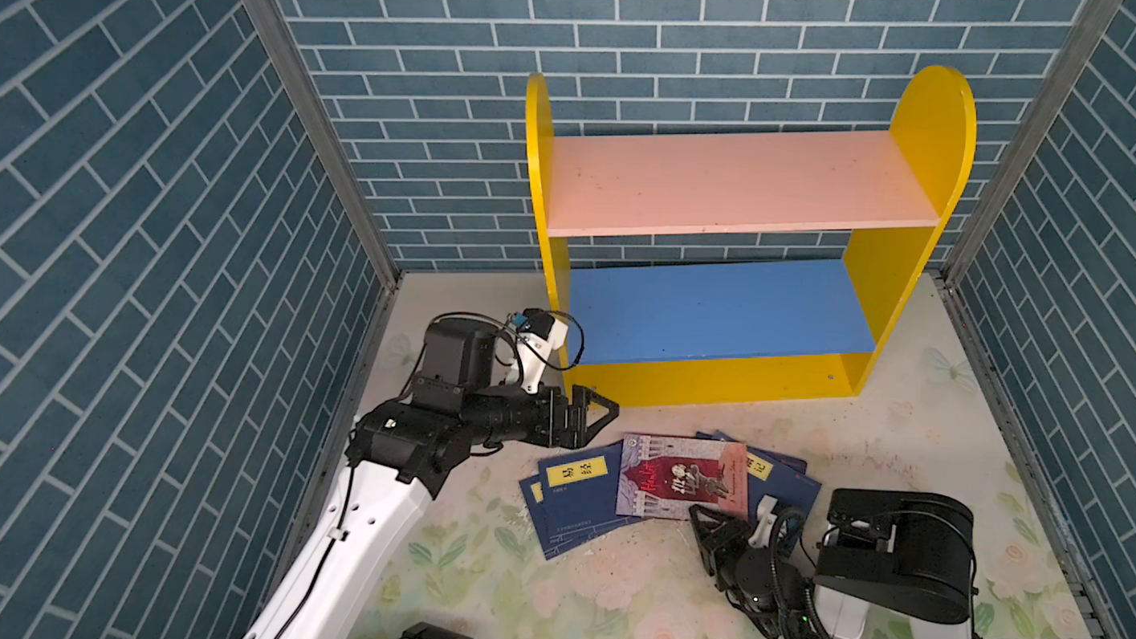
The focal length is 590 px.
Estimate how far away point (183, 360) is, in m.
0.719
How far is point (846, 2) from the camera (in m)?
0.868
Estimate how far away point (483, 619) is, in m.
0.818
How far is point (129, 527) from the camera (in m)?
0.642
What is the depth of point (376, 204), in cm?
114.6
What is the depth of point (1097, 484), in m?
0.883
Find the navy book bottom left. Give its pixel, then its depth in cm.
(531, 488), 92.7 cm
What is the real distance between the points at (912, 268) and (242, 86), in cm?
97.5
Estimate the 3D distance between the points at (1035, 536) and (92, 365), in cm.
121.2
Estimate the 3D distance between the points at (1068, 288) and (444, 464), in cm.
96.7
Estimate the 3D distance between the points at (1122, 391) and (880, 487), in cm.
35.9
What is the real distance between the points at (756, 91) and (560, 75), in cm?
32.2
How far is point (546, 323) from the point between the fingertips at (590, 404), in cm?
12.4
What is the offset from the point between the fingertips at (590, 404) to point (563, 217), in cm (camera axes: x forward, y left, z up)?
0.6, 3.5, 23.1
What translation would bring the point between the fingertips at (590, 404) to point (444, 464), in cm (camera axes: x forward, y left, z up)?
-21.6, 10.5, -2.3
